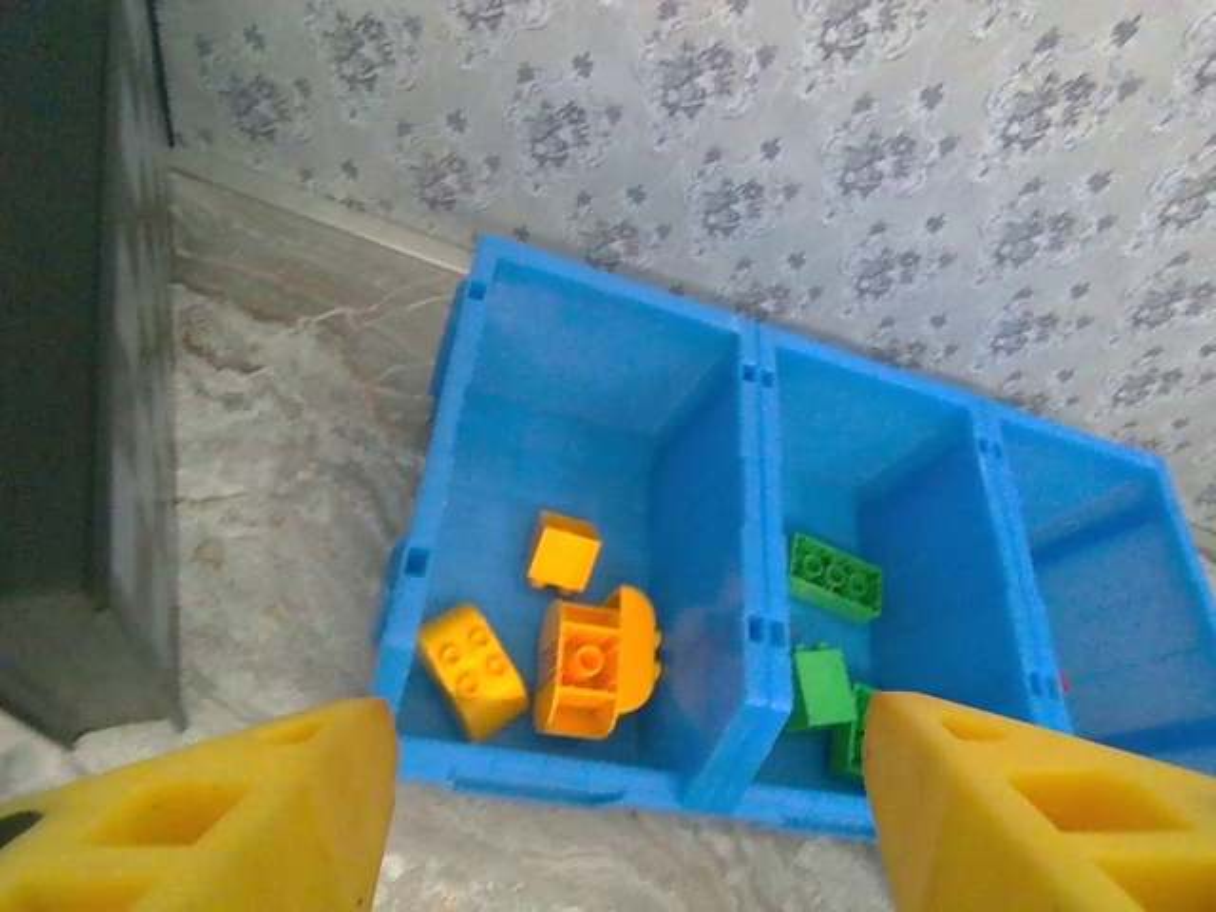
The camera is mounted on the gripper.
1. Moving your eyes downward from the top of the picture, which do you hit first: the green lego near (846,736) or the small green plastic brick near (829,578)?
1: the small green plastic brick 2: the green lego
1: the small green plastic brick
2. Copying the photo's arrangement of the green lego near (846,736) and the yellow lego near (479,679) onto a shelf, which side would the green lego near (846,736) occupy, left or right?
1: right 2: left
1: right
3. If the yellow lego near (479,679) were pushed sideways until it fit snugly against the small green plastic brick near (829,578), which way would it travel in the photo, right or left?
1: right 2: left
1: right
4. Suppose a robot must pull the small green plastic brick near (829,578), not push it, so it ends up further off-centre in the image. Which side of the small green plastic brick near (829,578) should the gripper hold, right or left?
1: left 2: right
2: right
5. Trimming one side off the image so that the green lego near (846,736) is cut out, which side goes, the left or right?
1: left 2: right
2: right
